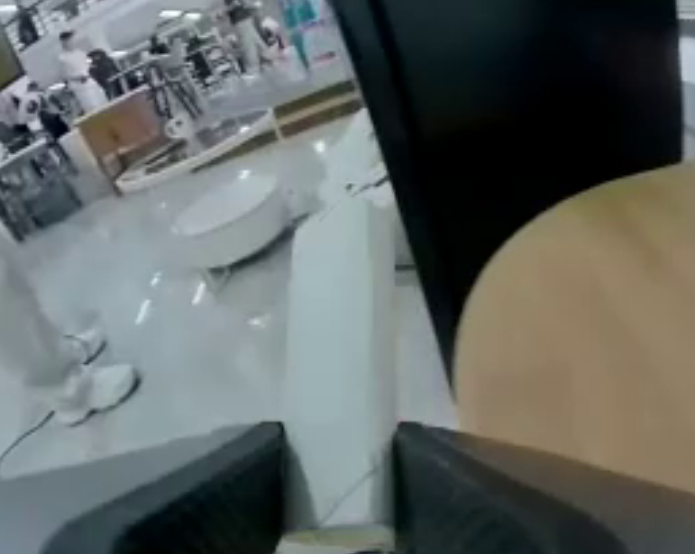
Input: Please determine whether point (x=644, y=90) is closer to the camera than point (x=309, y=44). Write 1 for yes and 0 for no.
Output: 1
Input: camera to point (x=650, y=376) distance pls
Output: 18.4 centimetres
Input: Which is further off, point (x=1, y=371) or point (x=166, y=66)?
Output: Point (x=166, y=66)
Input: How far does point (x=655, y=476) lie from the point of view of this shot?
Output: 14.7 centimetres
